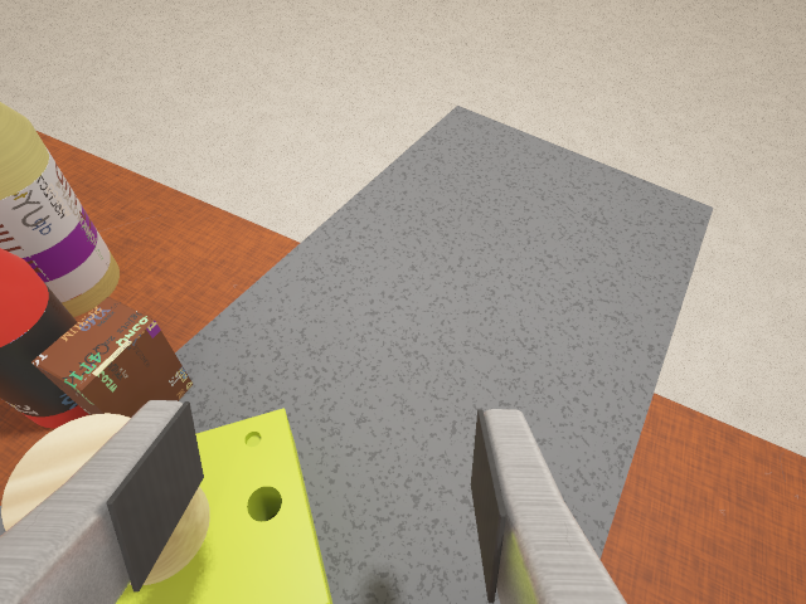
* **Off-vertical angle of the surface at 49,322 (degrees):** 0
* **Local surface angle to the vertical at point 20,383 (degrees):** 0
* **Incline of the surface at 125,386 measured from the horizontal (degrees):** 90
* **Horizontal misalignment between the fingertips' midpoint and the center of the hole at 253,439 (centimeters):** 5.4
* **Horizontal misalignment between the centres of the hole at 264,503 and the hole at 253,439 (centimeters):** 2.8
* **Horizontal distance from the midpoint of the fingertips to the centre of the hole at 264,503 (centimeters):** 3.3
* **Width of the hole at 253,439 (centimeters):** 0.7
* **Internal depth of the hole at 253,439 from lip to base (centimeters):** 0.5
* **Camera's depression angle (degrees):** 52
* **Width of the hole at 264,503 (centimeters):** 1.4
